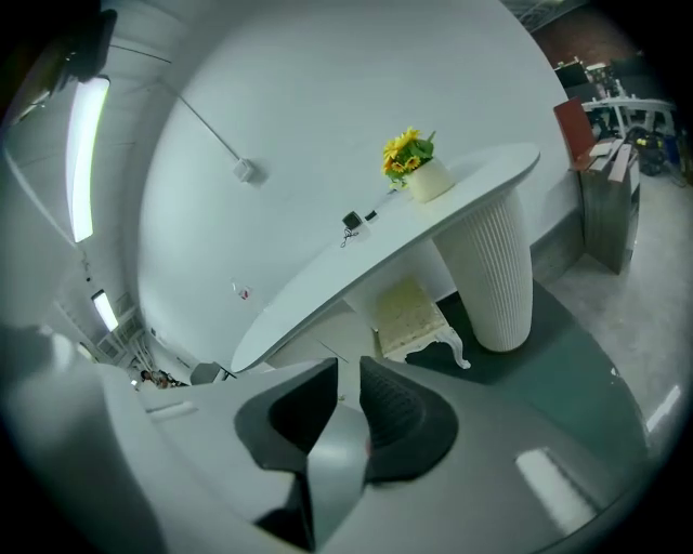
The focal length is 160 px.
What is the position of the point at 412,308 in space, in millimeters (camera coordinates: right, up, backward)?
(247, -123, -589)

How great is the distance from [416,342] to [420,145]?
57.4 cm

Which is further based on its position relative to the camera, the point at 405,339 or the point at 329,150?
the point at 329,150

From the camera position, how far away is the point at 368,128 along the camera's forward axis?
1.752ft

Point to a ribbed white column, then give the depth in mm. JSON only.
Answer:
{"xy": [493, 272], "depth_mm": 349}

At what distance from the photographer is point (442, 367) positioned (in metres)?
0.698

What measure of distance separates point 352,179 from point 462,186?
1.639 feet

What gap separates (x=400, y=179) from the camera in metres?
0.354

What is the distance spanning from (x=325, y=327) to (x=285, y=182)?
667 millimetres

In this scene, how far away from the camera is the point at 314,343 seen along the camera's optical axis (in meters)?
0.476

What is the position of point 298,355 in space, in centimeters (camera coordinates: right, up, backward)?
(-14.9, -24.1, -45.9)

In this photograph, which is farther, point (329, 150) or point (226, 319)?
point (226, 319)

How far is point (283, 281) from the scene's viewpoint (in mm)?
955

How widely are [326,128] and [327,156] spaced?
12.6 cm

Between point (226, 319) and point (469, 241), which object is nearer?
point (469, 241)

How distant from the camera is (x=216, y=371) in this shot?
4.712 feet

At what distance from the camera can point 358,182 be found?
0.655 meters

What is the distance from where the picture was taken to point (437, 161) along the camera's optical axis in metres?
0.291
